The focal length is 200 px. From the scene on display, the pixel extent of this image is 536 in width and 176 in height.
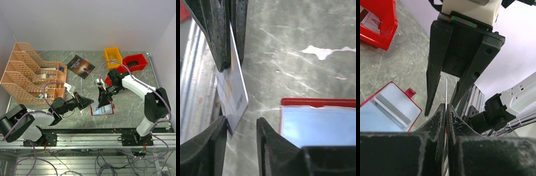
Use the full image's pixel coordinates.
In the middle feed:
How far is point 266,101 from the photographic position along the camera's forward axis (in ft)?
0.913

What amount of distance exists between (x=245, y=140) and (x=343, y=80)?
155 mm

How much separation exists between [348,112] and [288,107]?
6.9cm

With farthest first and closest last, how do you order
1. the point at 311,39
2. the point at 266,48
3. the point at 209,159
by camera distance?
the point at 266,48, the point at 311,39, the point at 209,159

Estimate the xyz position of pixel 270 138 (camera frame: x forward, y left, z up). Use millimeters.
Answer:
(97, -1, -26)

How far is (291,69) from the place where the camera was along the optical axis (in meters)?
0.274

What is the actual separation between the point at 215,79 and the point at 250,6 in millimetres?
133

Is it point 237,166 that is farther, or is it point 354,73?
point 237,166

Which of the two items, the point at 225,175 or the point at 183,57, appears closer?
the point at 225,175

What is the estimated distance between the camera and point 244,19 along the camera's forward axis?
3.89 inches

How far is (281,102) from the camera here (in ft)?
0.850

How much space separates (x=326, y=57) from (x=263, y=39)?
0.100 m

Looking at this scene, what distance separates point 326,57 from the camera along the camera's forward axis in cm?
25.8

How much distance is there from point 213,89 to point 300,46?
0.516 ft

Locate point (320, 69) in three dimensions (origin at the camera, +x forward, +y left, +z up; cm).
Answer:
(25.7, -6.7, 2.3)

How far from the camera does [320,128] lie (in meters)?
0.232

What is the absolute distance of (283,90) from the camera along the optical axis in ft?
0.889

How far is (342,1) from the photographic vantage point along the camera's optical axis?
264 mm

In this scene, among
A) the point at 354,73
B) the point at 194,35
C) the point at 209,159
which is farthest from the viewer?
the point at 194,35

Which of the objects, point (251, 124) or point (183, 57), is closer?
point (251, 124)

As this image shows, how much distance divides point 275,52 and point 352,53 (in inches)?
3.93

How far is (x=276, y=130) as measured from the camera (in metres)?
0.263

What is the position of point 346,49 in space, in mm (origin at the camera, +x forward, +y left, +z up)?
(250, -96, 47)
